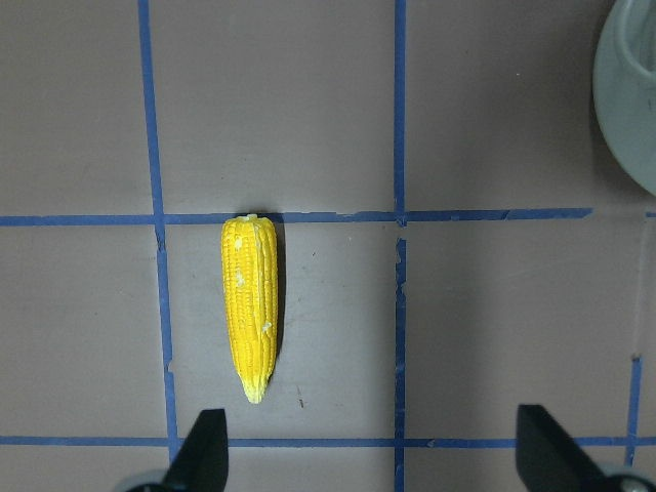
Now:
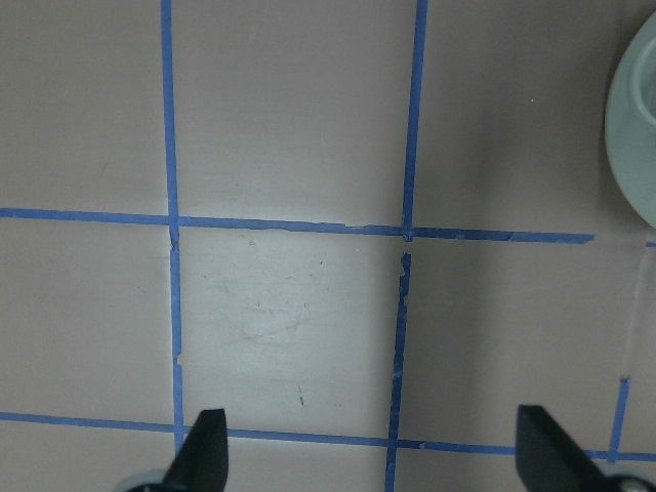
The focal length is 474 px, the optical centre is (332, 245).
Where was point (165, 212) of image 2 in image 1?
[150, 211]
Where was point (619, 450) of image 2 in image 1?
[637, 435]
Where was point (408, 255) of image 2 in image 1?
[403, 241]
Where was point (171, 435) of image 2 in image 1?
[165, 449]
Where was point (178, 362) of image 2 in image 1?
[170, 369]
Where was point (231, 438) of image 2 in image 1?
[230, 446]
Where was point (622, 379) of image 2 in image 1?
[634, 359]
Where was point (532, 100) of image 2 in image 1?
[518, 75]
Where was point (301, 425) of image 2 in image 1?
[303, 430]
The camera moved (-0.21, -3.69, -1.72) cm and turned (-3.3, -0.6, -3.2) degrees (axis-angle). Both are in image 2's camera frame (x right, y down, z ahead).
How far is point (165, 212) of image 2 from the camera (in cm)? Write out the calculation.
In image 1: (150, 211)
Lens distortion: small
Corrected for the turn = (150, 211) rotated by (3.3, 0.6, 3.2) degrees = (157, 174)
Shift in y = 174 − 212 = -38 px
Pixels from centre = 174 − 245 = -71 px
Depth = (focal length × move down − pixels from centre × move ahead) / shift = (474 × (-3.69) − (-71) × (-1.72)) / (-38) = (-1749.06 − 122.12) / (-38) = -1871.18 / (-38) = 49.2 cm
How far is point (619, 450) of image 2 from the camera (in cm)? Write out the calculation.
In image 1: (637, 435)
Lens distortion: small
Corrected for the turn = (637, 435) rotated by (3.3, 0.6, 3.2) degrees = (627, 422)
Shift in y = 422 − 450 = -28 px
Pixels from centre = 422 − 245 = 177 px
Depth = (focal length × move down − pixels from centre × move ahead) / shift = (474 × (-3.69) − 177 × (-1.72)) / (-28) = (-1749.06 − (-304.44)) / (-28) = -1444.62 / (-28) = 51.6 cm
